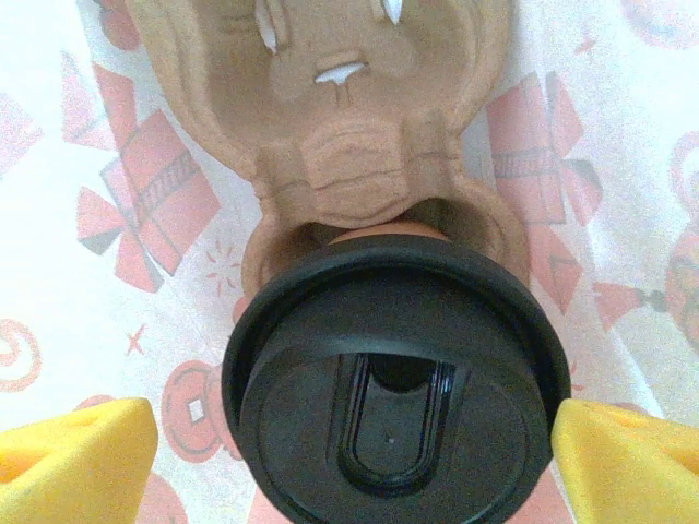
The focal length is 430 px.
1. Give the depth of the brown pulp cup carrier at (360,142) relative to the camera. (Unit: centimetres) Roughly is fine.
14 cm
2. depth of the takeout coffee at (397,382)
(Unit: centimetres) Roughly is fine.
10 cm
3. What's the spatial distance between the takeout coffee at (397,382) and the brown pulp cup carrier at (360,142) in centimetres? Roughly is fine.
8 cm
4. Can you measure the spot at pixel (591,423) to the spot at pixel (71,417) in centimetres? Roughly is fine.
10 cm
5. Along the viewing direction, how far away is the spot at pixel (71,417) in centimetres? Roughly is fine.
8 cm
